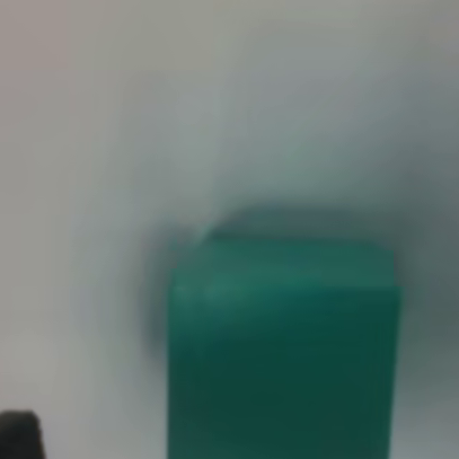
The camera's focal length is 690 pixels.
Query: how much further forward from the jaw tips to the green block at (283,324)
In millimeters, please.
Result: Close to 9 millimeters.
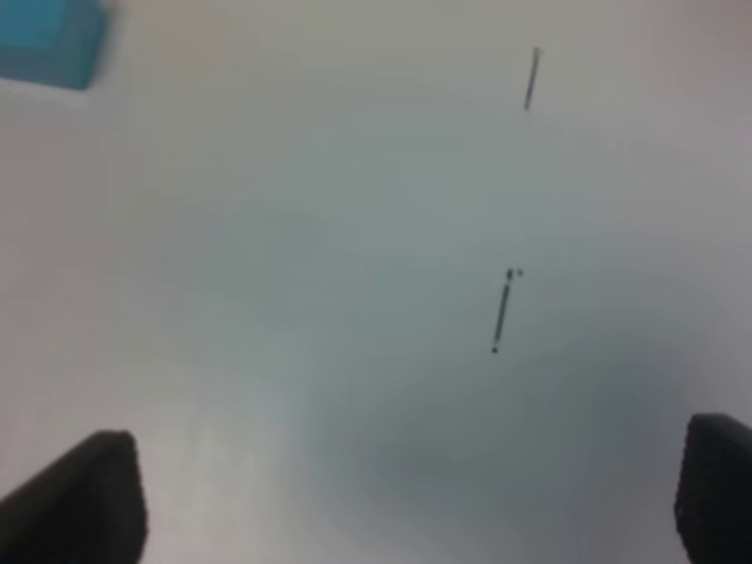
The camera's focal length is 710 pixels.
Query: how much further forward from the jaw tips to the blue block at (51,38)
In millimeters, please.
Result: Close to 227 millimeters.
